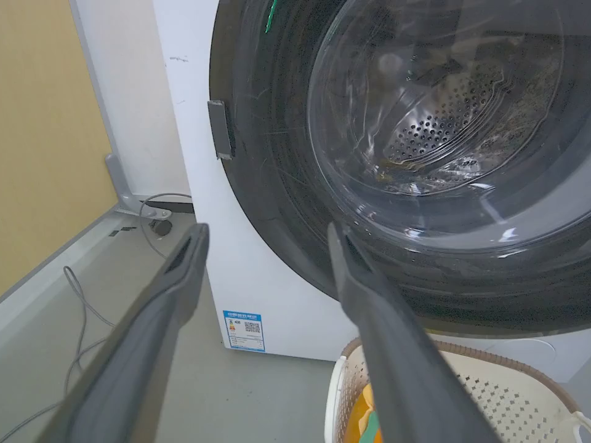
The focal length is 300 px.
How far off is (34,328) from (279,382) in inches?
24.39

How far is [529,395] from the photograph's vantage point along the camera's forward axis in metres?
0.428

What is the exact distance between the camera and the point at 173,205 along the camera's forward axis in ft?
3.515

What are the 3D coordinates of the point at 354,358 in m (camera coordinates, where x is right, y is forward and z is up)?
(0.088, 0.468, -0.207)

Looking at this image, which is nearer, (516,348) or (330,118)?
(330,118)

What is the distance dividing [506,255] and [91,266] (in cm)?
101.1

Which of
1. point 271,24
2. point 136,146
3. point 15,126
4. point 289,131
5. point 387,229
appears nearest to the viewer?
point 271,24

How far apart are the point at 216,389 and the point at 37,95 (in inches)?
32.06

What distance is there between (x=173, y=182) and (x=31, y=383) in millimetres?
671

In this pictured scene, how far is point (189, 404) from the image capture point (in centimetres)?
54.6

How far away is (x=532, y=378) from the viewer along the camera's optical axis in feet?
1.384

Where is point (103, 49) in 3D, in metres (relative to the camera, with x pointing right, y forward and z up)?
(-0.554, 0.809, 0.497)

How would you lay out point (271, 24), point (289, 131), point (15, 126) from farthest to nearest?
point (15, 126), point (289, 131), point (271, 24)

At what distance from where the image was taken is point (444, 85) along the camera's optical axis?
0.349 m

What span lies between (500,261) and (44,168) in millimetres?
992

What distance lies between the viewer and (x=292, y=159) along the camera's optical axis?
1.167 feet

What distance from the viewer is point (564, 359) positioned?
1.633ft

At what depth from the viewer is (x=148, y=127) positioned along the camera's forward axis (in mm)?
932

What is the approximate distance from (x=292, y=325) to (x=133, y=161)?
32.65 inches

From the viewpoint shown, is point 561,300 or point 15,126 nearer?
point 561,300

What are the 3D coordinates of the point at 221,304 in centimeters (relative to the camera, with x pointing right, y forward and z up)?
(-13.0, 52.5, -14.6)

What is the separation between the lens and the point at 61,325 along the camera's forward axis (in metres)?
0.696

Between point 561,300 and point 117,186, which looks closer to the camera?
point 561,300
